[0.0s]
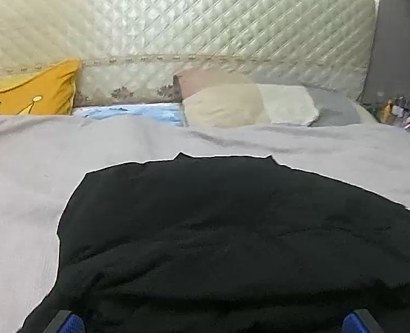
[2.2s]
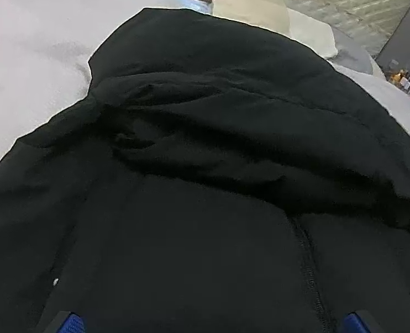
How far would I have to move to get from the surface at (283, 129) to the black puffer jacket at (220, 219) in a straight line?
~4.2 in
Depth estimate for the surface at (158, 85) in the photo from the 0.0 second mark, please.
~47.4 in
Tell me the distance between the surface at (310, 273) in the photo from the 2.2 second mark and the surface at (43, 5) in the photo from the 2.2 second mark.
~28.9 in
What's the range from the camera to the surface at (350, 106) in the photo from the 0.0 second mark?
~42.3 in
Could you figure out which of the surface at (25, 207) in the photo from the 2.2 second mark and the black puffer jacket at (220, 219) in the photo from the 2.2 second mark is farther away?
The black puffer jacket at (220, 219) in the photo from the 2.2 second mark
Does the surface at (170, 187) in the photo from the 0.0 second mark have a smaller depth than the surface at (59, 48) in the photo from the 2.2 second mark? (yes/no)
Yes
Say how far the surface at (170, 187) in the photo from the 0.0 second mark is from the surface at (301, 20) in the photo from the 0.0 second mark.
~42.8 in
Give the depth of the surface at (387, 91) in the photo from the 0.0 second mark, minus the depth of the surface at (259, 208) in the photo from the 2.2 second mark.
41.0 in
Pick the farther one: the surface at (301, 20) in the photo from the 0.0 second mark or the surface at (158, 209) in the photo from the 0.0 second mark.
The surface at (301, 20) in the photo from the 0.0 second mark
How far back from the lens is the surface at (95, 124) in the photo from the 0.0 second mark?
~33.1 in
